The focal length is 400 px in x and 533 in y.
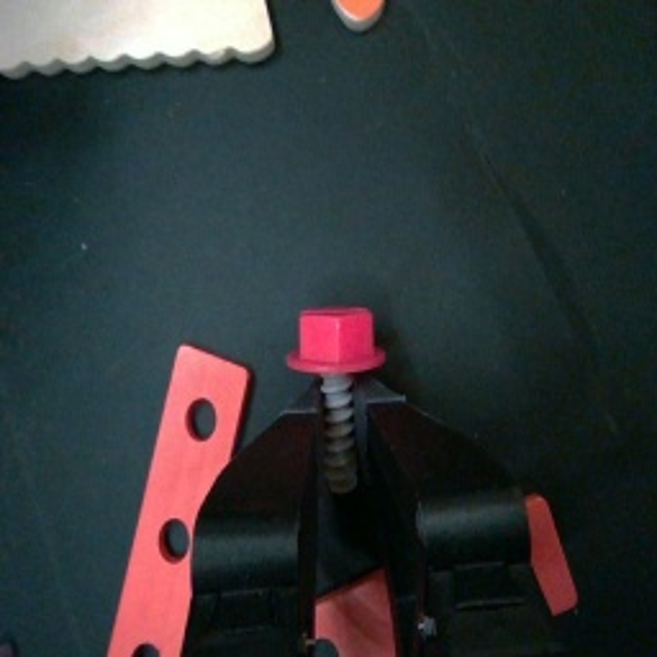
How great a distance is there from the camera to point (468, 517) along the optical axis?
7.1cm

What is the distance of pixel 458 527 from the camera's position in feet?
0.232

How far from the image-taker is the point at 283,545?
0.228 ft

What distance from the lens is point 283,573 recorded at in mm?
69

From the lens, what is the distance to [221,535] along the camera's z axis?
70mm

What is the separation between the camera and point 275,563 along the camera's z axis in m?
0.069

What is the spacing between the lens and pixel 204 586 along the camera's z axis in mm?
69
